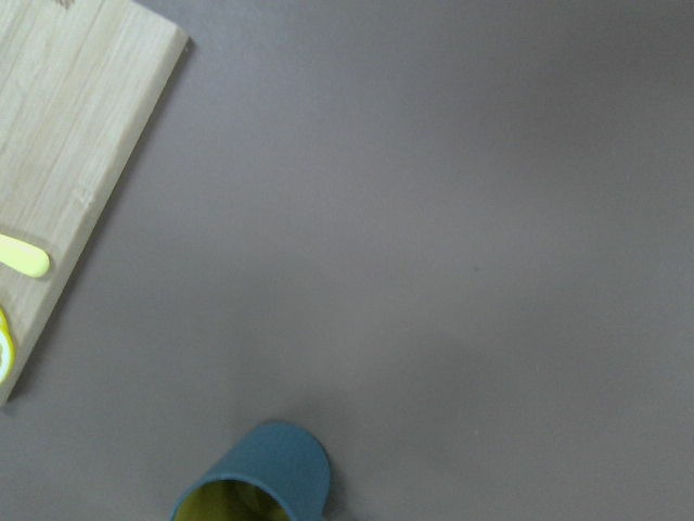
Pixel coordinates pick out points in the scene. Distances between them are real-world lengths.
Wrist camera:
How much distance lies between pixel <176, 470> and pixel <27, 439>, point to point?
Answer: Pixel <176, 470> and pixel <27, 439> are 129 millimeters apart.
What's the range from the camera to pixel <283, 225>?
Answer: The depth of pixel <283, 225> is 371 millimeters.
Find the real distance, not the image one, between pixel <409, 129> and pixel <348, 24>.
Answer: The distance of pixel <409, 129> from pixel <348, 24> is about 89 millimeters.
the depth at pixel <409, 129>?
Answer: Pixel <409, 129> sits 357 millimeters from the camera.
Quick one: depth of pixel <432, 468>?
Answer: The range from the camera to pixel <432, 468> is 359 millimeters.
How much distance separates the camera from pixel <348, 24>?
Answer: Pixel <348, 24> appears at a camera distance of 362 millimeters.
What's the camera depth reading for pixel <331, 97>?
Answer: The camera sees pixel <331, 97> at a depth of 365 millimeters.
